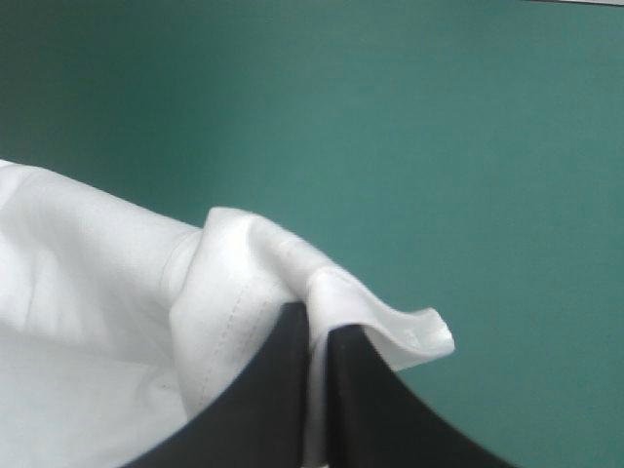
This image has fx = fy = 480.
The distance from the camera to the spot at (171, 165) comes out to 36 centimeters.
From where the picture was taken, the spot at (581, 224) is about 35 centimeters away.
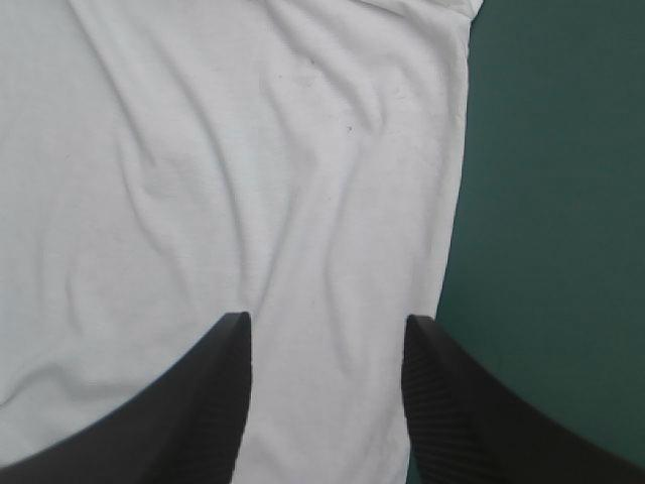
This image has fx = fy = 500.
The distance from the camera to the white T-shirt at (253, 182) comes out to 36 centimeters.
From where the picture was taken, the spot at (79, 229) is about 38 centimeters away.
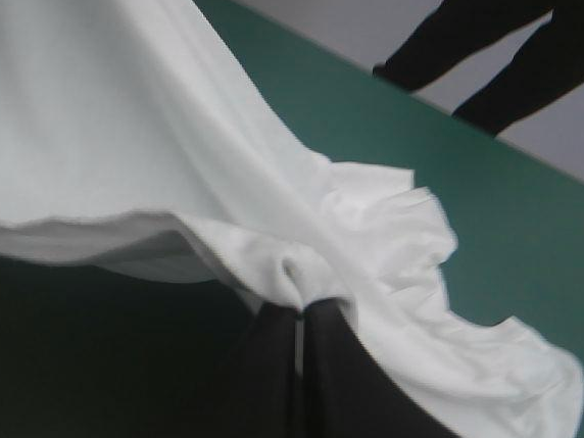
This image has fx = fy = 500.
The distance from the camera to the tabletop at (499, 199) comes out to 66 centimeters.
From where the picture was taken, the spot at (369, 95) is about 68 centimeters away.
